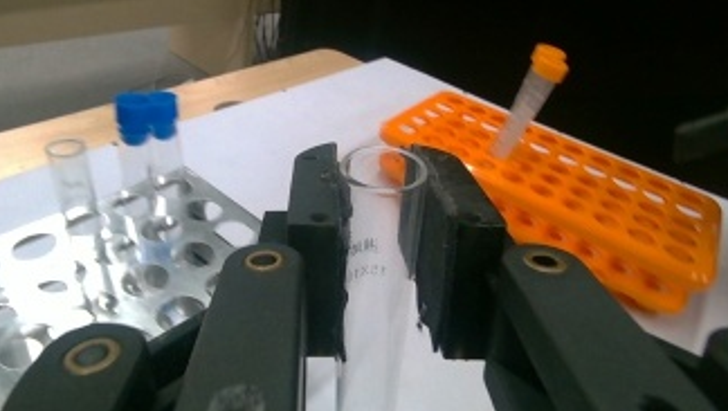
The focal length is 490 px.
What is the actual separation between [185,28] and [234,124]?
1416 millimetres

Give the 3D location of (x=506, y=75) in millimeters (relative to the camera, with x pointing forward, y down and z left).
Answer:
(1209, -320, -347)

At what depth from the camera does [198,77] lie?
1947mm

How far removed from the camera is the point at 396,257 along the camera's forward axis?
0.301ft

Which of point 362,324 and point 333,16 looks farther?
point 333,16

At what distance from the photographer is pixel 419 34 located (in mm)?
1339

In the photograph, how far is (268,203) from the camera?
1.211 ft

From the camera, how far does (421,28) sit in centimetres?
132.8

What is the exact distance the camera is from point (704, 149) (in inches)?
13.67

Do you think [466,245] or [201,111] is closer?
[466,245]

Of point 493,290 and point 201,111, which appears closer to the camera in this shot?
point 493,290

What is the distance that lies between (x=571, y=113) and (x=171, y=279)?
3.642ft

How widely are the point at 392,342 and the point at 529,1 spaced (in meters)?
1.181

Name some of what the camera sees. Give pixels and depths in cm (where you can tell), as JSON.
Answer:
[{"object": "orange-capped tube", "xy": [533, 88], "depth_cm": 35.4}, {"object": "open clear tube", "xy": [70, 174]}]

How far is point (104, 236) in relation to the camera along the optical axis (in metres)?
0.209

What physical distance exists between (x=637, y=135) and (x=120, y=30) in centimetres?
148.3

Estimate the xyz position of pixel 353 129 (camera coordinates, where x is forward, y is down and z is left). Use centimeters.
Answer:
(48.7, -7.7, 1.1)

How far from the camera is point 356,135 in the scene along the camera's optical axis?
0.477m
